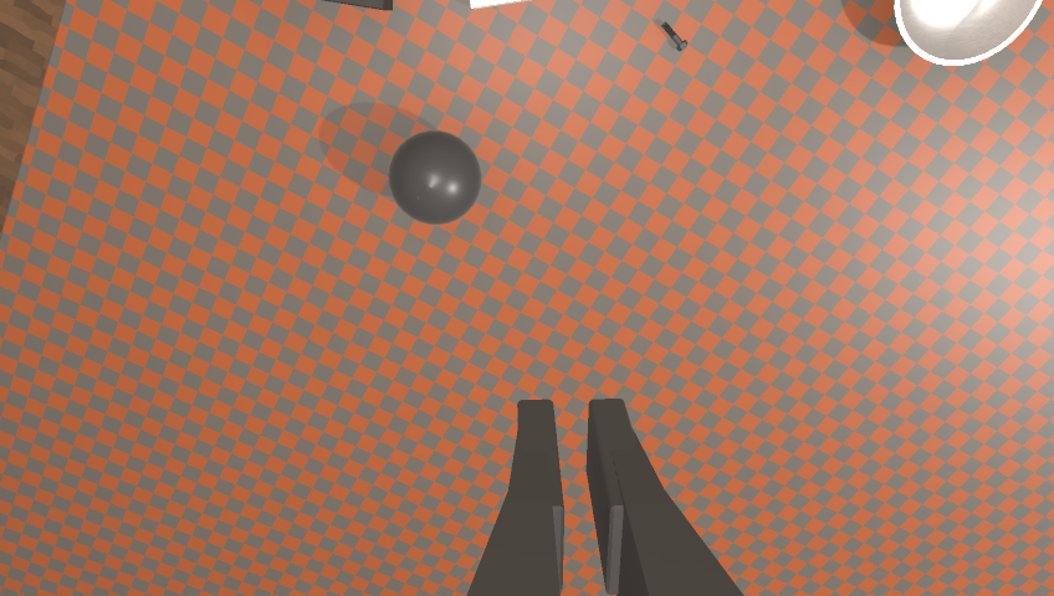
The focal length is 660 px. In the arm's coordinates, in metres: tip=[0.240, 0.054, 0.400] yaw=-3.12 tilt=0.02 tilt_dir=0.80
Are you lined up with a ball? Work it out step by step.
Ball: at (434, 176)
Going straight down, the gripper lands at: (539, 145)
Offset right in the image ≈ -0.061 m
Offset up in the image ≈ -0.008 m
Image right, in the arm's axes = (cos(yaw), sin(yaw)) = (cos(-3.12), sin(-3.12)) = (-1.000, -0.022)
Image up, in the arm's axes = (-sin(yaw), cos(yaw)) = (0.022, -1.000)
Move = offset right · image right + offset up · image up = -0.061 · (-1.000, -0.022) + (-0.008) · (0.022, -1.000) = (0.061, 0.009) m
New position = tip + move = (0.240, 0.054) + (0.061, 0.009) = (0.301, 0.063) m
Distance to move = √(0.061² + 0.009²) = 0.062 m
Lined up (within 0.02 m)? 0.062 ≥ 0.02, so no
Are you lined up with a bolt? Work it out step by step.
Bolt: at (675, 36)
Going straight down, the gripper lands at: (539, 145)
Offset right in the image ≈ 0.080 m
Offset up in the image ≈ 0.064 m
Image right, in the arm's axes = (cos(yaw), sin(yaw)) = (cos(-3.12), sin(-3.12)) = (-1.000, -0.022)
Image up, in the arm's axes = (-sin(yaw), cos(yaw)) = (0.022, -1.000)
Move = offset right · image right + offset up · image up = 0.080 · (-1.000, -0.022) + 0.064 · (0.022, -1.000) = (-0.079, -0.066) m
New position = tip + move = (0.240, 0.054) + (-0.079, -0.066) = (0.161, -0.012) m
Distance to move = √((-0.079)² + (-0.066)²) = 0.103 m
Lined up (within 0.02 m)? 0.103 ≥ 0.02, so no
